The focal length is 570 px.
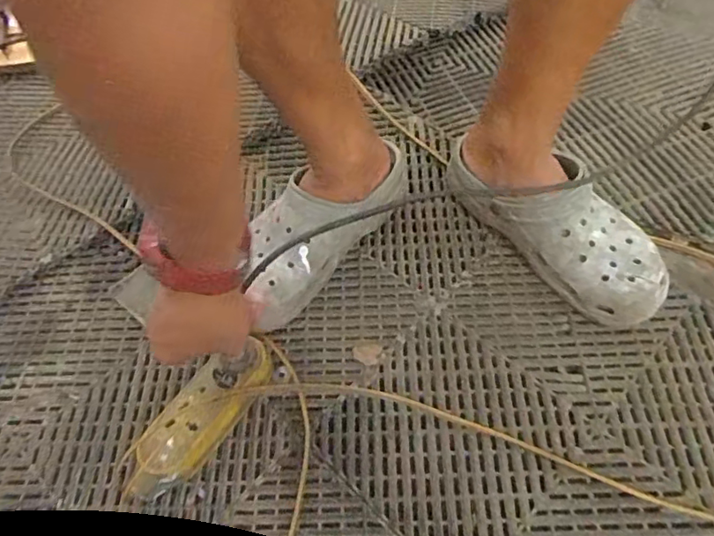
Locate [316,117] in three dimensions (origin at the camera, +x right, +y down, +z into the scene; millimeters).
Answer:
(-39, -144, 545)

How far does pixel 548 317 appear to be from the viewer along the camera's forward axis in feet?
2.038

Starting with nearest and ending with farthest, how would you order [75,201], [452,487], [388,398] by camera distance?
[452,487] → [388,398] → [75,201]

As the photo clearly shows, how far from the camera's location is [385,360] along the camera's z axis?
598mm

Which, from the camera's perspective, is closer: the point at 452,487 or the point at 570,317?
the point at 452,487

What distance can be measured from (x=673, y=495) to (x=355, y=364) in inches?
12.41

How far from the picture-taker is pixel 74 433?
0.569 meters

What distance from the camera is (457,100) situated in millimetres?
821

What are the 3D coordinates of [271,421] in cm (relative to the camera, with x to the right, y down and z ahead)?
(-8.5, 15.4, 56.8)

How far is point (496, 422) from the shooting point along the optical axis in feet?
1.818

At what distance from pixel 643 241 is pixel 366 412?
1.148 feet

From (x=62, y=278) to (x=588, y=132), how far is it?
0.701 meters

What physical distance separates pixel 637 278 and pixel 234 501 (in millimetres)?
452

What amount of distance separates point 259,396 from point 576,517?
1.038ft

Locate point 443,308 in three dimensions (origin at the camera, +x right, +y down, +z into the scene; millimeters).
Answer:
(96, 45, 630)

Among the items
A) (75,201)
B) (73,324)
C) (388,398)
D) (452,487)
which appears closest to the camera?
(452,487)

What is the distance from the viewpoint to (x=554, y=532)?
497 millimetres

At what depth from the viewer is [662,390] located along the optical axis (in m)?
0.562

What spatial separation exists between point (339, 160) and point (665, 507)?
44.1 centimetres

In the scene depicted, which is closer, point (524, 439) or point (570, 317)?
point (524, 439)

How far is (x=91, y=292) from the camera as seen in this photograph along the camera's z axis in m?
0.663

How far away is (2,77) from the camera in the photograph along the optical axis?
0.909 metres

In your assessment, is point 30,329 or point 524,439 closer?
point 524,439
